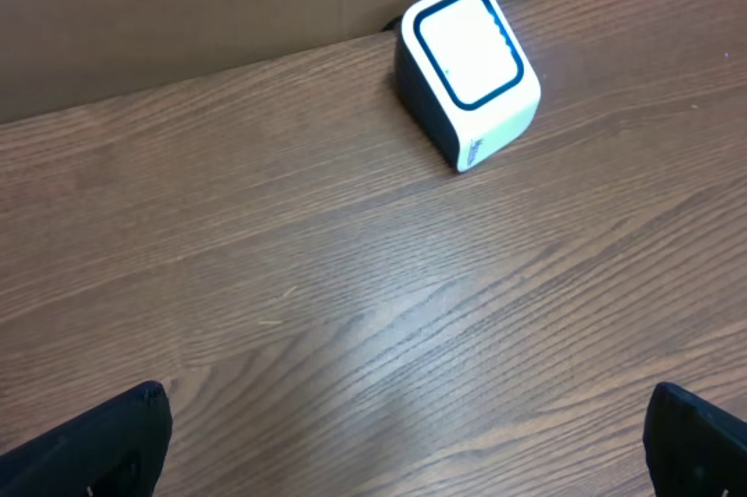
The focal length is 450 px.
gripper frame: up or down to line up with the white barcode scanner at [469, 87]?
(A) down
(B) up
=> (B)
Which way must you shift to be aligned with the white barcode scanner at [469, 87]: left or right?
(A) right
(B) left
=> (A)
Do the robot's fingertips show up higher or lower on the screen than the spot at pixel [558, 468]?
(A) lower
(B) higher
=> (B)
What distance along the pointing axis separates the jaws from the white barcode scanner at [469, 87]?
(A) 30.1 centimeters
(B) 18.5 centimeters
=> (A)
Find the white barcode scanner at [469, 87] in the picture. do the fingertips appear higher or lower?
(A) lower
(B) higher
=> (A)
